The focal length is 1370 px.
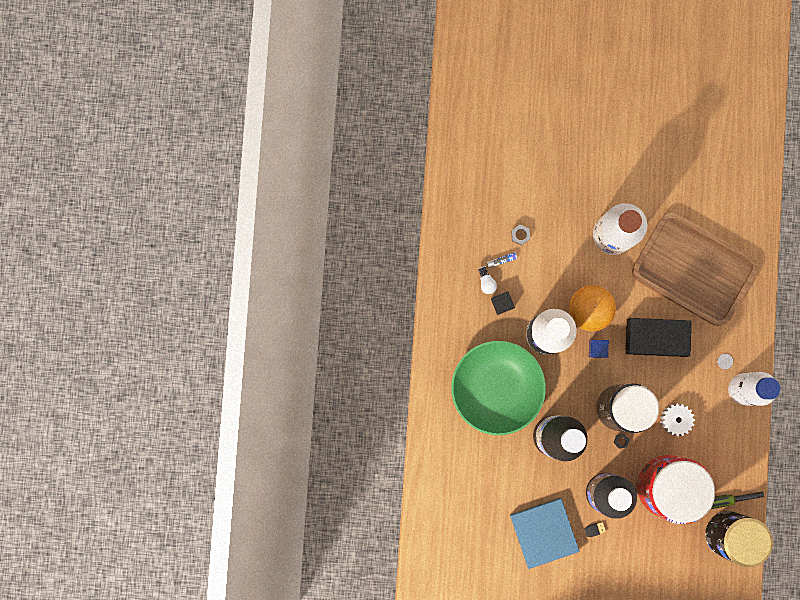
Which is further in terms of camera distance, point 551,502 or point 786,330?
point 786,330

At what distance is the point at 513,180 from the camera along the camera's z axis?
2001 millimetres

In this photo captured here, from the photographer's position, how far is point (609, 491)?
72.99 inches

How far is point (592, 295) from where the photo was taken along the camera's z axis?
193.1cm

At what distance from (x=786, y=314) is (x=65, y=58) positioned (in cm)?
161.0

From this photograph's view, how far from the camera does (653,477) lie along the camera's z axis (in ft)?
6.132

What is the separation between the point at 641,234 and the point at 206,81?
51.68 inches

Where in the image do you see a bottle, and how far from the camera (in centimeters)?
[620,229], 186.4 centimeters

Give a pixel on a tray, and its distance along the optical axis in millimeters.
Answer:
(695,269), 1988 millimeters

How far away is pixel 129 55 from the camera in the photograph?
2.903 metres

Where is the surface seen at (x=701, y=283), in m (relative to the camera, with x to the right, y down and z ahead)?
(0.437, -0.024, 1.987)

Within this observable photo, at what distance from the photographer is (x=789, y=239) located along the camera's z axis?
2874 millimetres

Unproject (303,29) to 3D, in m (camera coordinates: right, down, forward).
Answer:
(-0.141, -0.396, 2.006)

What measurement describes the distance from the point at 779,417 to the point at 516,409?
107.9 cm

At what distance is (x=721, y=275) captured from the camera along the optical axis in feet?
6.521

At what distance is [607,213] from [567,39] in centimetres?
29.5

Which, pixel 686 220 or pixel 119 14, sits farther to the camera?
pixel 119 14

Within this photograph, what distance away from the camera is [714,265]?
1.989m

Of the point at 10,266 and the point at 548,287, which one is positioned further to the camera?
the point at 10,266
